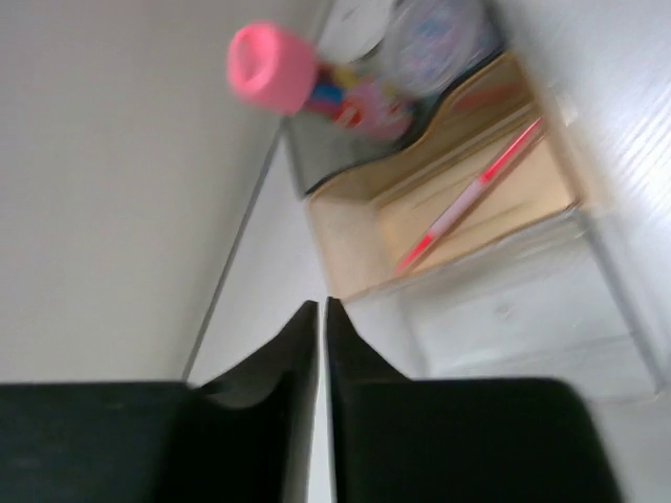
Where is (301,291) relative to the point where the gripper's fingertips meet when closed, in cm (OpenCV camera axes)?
(-3.0, 1.7, 25.5)

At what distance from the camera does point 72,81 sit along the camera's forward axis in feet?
0.987

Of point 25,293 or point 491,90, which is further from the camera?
point 25,293

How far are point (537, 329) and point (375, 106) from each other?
0.169 meters

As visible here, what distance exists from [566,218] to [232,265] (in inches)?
14.52

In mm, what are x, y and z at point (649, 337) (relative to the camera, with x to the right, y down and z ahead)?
(159, 42, 208)

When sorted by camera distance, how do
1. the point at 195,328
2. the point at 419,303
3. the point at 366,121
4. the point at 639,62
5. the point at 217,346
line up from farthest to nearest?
the point at 195,328, the point at 217,346, the point at 419,303, the point at 366,121, the point at 639,62

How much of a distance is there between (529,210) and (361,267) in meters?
0.116

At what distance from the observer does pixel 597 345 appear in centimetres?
22.5

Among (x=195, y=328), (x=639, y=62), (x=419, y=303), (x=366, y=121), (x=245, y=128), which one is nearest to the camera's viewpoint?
(x=639, y=62)

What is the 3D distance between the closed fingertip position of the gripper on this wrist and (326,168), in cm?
15.1

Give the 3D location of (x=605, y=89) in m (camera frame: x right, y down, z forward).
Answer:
(0.142, -0.088, 0.218)

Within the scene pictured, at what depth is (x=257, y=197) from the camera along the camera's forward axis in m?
0.452

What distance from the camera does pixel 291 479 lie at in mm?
68

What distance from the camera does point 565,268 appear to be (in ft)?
0.765

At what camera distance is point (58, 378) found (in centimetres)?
48.0

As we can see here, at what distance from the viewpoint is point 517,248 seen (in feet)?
0.824

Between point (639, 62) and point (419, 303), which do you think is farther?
point (419, 303)

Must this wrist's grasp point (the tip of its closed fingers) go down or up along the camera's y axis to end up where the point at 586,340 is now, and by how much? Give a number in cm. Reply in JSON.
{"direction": "down", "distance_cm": 2.8}

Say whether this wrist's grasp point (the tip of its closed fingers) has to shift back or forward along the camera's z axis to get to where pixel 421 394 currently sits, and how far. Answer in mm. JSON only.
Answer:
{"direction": "back", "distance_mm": 116}

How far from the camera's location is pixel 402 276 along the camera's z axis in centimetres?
30.7

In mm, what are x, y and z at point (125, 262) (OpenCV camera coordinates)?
(-223, 8, 433)

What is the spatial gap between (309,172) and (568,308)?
0.181 m

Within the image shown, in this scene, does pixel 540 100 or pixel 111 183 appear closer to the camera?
pixel 540 100

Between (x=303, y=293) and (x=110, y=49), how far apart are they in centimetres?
25.3

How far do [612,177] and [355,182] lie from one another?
0.493 feet

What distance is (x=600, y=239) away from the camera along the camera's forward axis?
8.67 inches
